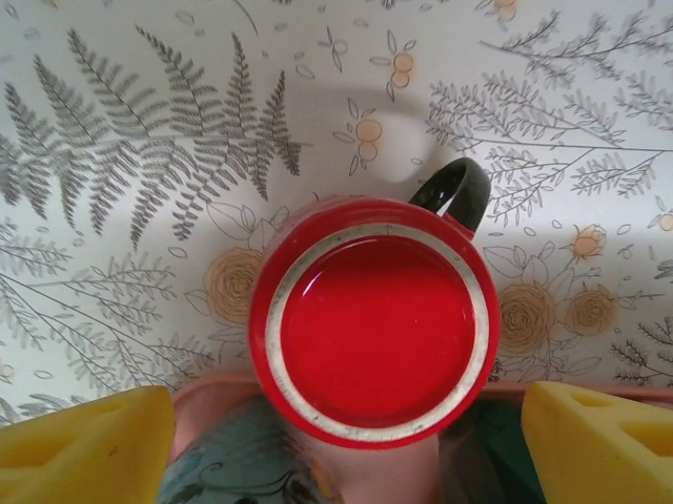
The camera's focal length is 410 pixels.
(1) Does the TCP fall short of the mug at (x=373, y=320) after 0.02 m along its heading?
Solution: Yes
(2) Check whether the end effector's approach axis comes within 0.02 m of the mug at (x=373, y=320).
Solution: Yes
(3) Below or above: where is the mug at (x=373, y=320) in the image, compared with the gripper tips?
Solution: Above
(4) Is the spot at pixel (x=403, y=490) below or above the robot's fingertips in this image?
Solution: Below
